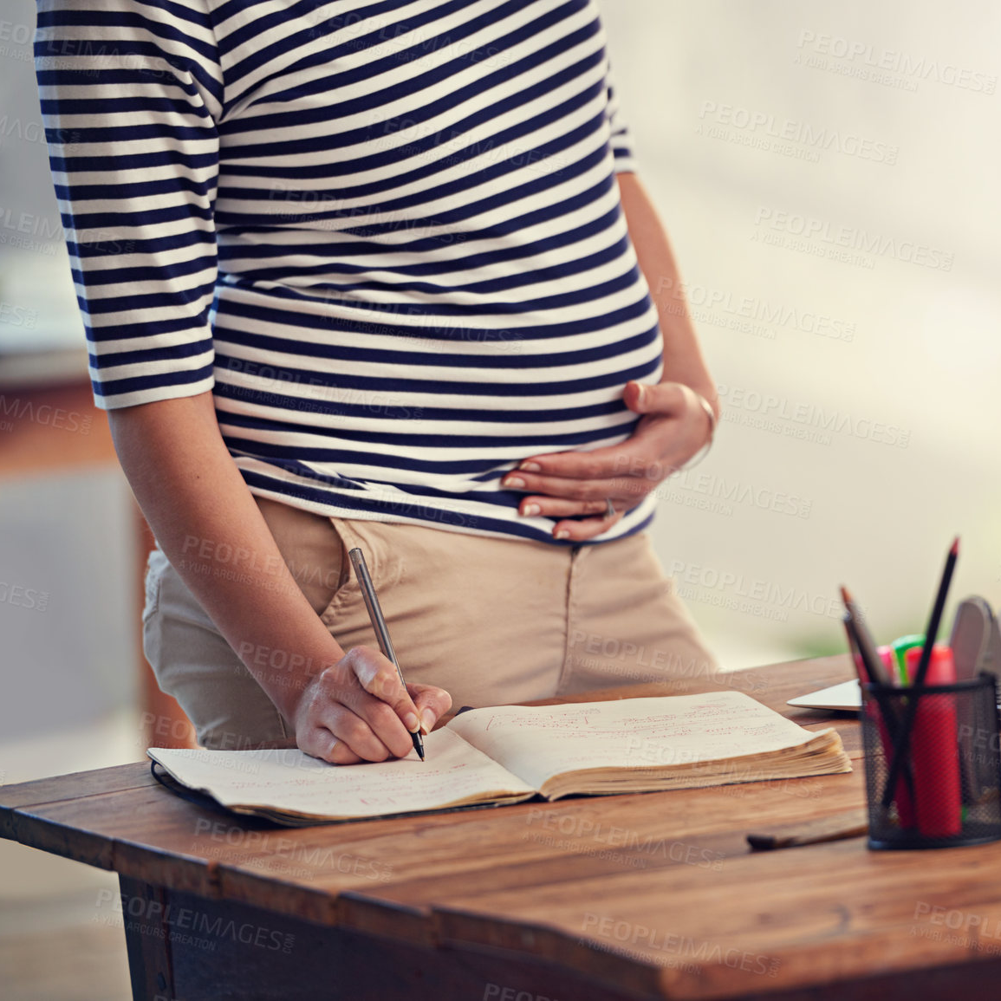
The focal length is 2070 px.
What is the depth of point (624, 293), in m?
1.614
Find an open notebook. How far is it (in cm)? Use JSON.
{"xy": [525, 758], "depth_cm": 128.9}
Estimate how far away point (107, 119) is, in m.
1.333
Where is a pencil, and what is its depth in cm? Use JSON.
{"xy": [922, 674], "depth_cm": 111.3}
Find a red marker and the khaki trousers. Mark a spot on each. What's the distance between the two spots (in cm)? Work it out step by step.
Red marker: pixel (936, 749), depth: about 110.6 cm
Khaki trousers: pixel (435, 620), depth: about 150.2 cm
Difference across the image: about 32.4 cm
Depth difference = 150.2 - 110.6 = 39.6 cm
Distance = sqrt(difference across the image^2 + depth difference^2) = sqrt(32.4^2 + 39.6^2) = 51.2 cm
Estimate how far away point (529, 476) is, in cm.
153.9
